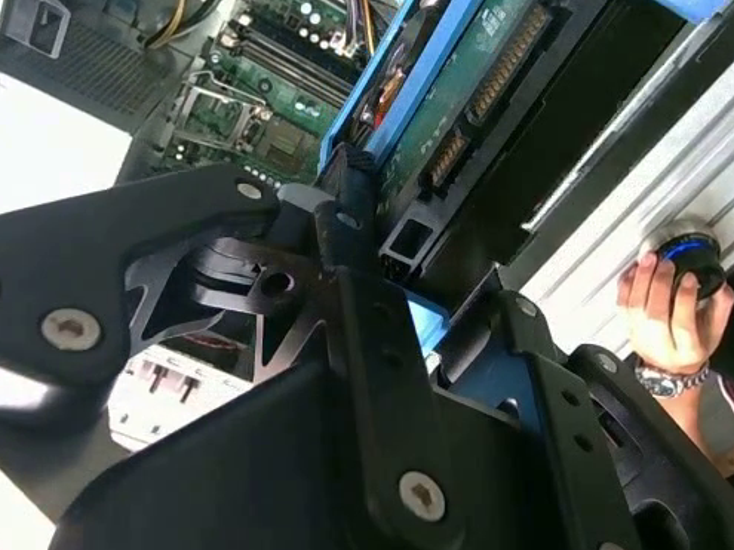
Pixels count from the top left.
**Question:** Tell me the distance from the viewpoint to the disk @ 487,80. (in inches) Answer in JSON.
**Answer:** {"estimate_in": 4}

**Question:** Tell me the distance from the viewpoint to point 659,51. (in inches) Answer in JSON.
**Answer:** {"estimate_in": 4}

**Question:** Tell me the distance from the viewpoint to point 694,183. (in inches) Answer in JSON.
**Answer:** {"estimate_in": 21}

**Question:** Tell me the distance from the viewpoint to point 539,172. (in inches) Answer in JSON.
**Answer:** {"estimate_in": 5}

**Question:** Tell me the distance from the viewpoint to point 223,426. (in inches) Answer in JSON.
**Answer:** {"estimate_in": 3}

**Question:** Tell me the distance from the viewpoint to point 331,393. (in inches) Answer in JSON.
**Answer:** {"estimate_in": 3}

